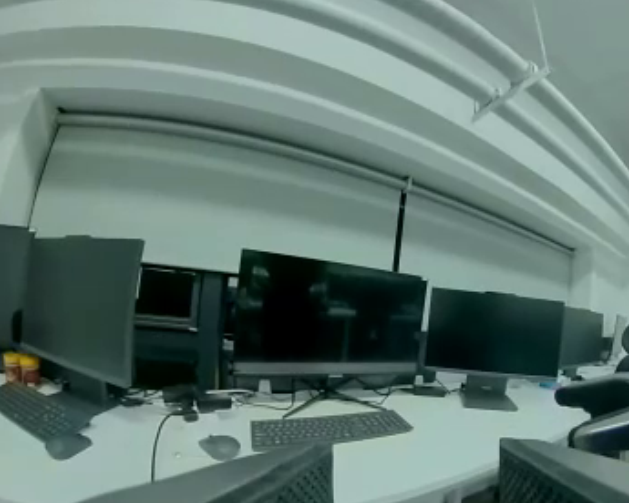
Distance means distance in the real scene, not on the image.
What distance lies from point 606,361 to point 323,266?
7.509 ft

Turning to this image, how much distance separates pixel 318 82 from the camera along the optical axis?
117.4cm

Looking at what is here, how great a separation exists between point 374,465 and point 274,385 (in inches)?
20.09

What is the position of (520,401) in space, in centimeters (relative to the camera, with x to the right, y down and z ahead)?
(78.1, 59.0, 76.3)

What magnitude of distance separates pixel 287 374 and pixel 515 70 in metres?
1.345

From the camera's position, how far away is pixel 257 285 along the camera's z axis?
0.817 metres

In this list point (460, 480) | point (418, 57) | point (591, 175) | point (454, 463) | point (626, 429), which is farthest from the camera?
point (591, 175)

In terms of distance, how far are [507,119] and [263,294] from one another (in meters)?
1.273

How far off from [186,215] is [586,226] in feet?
8.959

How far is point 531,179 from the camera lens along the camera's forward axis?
1353mm

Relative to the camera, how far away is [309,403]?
822 mm

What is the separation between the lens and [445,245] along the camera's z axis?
1.454 m

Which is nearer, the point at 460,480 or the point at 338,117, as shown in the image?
the point at 460,480

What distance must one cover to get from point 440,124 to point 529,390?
1.380 m

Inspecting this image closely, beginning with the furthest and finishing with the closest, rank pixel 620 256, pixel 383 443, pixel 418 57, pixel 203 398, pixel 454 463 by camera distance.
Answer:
1. pixel 620 256
2. pixel 418 57
3. pixel 203 398
4. pixel 383 443
5. pixel 454 463

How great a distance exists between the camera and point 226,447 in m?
0.539

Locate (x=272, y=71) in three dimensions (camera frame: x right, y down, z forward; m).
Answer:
(-0.214, -0.749, 1.152)

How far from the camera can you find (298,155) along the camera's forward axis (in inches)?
52.68

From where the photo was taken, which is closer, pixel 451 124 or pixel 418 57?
pixel 418 57

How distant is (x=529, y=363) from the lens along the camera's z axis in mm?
739

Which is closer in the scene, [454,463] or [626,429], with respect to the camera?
[626,429]

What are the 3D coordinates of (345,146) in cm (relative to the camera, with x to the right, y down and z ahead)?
(12.3, -48.4, 128.3)

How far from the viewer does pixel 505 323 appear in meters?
0.814
